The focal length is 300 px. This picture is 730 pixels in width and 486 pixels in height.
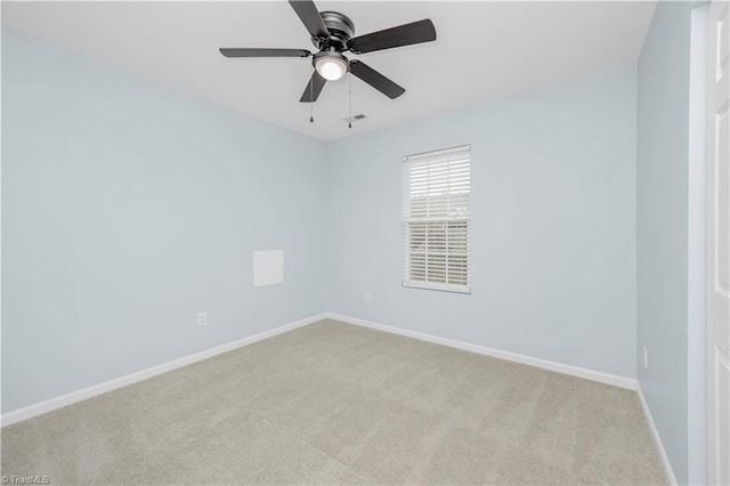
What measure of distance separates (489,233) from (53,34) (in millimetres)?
3821

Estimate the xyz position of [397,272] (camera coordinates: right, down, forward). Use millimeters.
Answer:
(411, 368, 3838)

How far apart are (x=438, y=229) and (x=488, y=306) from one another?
39.3 inches

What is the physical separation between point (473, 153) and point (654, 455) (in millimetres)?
2653

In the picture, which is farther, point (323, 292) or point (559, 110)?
point (323, 292)

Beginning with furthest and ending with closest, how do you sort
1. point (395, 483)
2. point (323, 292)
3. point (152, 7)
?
point (323, 292), point (152, 7), point (395, 483)

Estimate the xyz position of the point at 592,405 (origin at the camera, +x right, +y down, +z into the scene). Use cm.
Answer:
(164, 117, 219)

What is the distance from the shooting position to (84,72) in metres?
2.32

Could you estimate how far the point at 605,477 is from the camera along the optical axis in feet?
5.08

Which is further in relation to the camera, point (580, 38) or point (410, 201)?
point (410, 201)

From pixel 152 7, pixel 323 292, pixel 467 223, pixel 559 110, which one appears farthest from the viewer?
pixel 323 292

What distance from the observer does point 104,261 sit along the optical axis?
2436 mm

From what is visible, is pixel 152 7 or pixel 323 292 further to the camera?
pixel 323 292

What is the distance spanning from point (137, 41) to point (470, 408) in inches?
140

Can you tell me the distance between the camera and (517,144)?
2.94 metres

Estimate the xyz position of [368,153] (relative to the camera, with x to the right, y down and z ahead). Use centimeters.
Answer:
(5, -120, 408)

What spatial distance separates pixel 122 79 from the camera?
99.1 inches

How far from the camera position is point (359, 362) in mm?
2988

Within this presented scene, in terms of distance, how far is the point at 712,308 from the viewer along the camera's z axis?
1.19 m

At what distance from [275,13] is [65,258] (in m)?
2.29

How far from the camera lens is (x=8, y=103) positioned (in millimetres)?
2012

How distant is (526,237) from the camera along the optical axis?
2896mm

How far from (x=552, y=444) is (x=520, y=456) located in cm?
26
